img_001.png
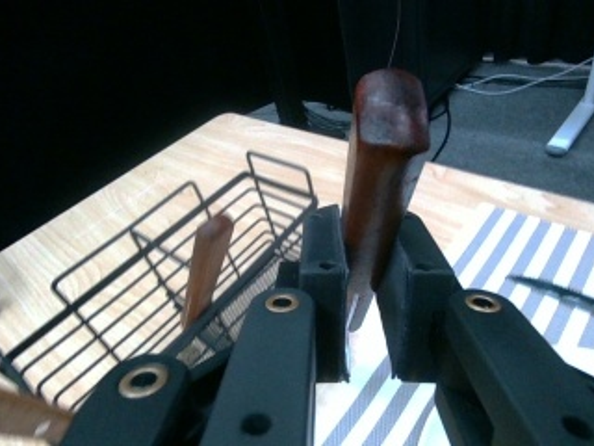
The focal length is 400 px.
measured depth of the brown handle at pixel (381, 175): 0.07 m.
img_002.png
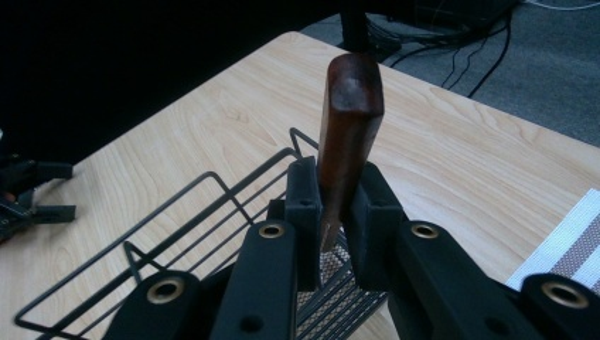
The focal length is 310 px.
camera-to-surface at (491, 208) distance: 0.27 m.
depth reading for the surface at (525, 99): 1.12 m.
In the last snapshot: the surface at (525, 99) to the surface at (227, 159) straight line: 1.20 m.
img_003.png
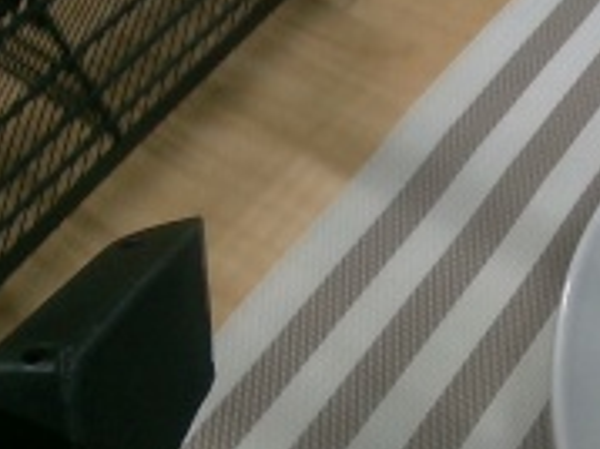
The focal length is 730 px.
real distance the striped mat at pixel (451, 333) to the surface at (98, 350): 0.13 m.
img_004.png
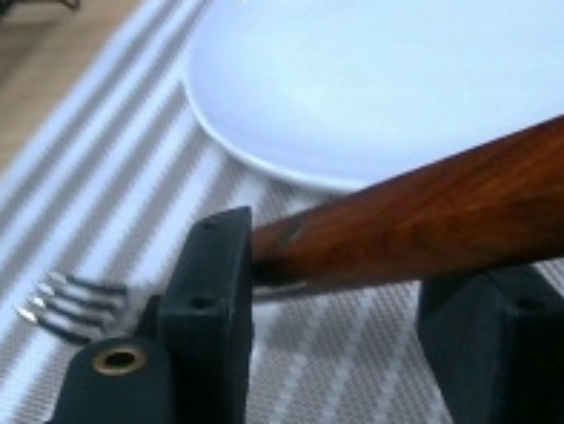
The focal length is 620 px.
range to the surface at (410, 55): 0.24 m.
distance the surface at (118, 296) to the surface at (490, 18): 0.18 m.
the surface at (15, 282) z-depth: 0.22 m.
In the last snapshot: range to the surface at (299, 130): 0.22 m.
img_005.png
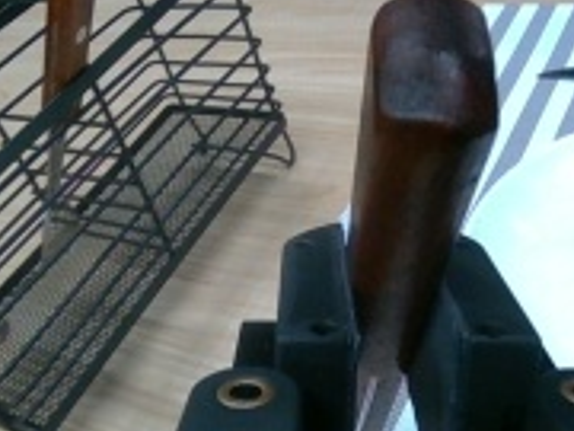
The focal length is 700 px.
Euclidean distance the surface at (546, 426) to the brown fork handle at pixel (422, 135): 0.03 m.
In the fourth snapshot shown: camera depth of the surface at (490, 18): 0.25 m.
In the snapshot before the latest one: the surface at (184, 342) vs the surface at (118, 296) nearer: The surface at (184, 342).
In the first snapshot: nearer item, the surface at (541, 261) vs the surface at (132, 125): The surface at (541, 261).
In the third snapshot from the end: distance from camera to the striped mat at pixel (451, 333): 0.19 m.
